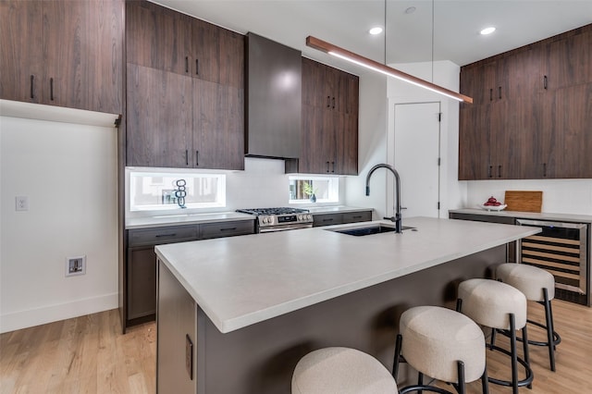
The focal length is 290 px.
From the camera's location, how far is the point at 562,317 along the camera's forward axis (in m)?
2.70

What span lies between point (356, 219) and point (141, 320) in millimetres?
2866

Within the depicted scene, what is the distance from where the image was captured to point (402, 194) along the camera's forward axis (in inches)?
161

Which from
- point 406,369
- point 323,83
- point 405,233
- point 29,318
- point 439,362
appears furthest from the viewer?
point 323,83

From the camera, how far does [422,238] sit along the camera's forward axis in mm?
1813

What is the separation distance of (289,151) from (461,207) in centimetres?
265

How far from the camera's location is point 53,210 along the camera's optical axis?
264 centimetres

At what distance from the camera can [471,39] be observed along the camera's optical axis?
3381 mm

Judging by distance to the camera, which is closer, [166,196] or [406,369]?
[406,369]

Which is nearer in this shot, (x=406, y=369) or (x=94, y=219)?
(x=406, y=369)

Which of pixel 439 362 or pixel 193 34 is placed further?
pixel 193 34

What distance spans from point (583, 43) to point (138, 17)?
4.51 m

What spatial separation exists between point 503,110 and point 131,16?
4314mm

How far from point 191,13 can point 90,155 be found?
1.70 meters

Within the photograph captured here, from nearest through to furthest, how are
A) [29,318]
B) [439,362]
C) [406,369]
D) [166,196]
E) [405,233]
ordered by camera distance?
[439,362] → [406,369] → [405,233] → [29,318] → [166,196]

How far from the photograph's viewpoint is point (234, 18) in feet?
9.81

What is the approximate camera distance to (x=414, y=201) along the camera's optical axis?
4.07 metres

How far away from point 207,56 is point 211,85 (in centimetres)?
29

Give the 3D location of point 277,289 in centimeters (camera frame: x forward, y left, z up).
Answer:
(93, 6, -29)

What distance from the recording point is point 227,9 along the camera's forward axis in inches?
111

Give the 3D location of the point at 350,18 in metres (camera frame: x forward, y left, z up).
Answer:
(2.98, -0.55, 1.82)

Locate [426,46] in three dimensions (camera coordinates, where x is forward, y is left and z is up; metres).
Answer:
(3.55, -1.59, 1.82)

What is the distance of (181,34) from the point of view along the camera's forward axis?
2.89 meters
